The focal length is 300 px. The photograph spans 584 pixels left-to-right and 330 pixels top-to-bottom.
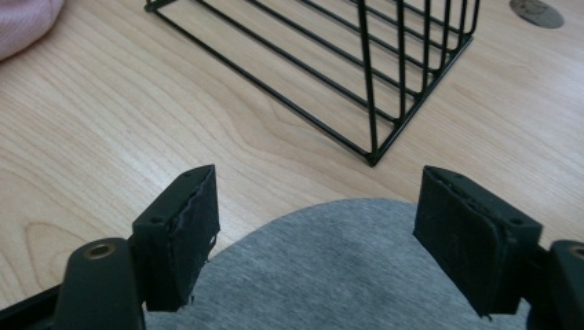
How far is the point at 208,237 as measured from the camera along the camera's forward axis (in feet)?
0.283

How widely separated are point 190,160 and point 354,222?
8.7cm

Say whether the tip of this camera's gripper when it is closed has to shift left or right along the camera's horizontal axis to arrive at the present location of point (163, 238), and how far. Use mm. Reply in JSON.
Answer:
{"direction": "left", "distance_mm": 35}

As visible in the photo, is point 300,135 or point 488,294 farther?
point 300,135

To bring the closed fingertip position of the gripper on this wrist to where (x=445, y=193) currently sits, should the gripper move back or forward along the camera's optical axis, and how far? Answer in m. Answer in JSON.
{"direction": "back", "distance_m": 0.031}

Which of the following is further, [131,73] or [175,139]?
[131,73]

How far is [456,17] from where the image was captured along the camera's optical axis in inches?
9.97

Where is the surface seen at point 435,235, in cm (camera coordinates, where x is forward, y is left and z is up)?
(8.7, -4.2, -2.1)

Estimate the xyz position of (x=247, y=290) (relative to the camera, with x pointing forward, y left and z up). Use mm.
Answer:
(119, 18, -50)

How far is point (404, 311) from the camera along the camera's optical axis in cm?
12.4

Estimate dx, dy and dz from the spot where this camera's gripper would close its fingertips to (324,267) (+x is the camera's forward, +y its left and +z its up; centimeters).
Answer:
(1.6, -0.5, -3.8)

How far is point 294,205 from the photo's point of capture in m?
0.147

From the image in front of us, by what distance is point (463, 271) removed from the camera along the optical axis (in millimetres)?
75

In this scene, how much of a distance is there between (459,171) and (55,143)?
0.707ft

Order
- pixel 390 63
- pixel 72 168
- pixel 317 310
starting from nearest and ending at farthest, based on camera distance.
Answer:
pixel 317 310
pixel 72 168
pixel 390 63

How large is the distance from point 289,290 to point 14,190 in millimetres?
132

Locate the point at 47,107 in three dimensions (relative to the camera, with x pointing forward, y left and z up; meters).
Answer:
(0.160, 0.131, 0.031)

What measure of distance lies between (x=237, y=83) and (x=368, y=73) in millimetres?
87

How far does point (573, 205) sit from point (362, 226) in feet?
0.418

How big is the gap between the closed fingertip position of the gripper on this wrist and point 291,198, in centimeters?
3.9

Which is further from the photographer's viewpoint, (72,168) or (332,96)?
(332,96)

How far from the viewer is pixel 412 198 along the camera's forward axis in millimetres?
157

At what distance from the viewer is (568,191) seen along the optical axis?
171mm

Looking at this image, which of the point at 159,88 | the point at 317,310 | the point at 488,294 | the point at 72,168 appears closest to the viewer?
the point at 488,294

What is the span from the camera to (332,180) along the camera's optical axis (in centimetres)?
15.7

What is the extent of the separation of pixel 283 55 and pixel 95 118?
119mm

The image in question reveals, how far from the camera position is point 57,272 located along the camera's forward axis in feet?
0.392
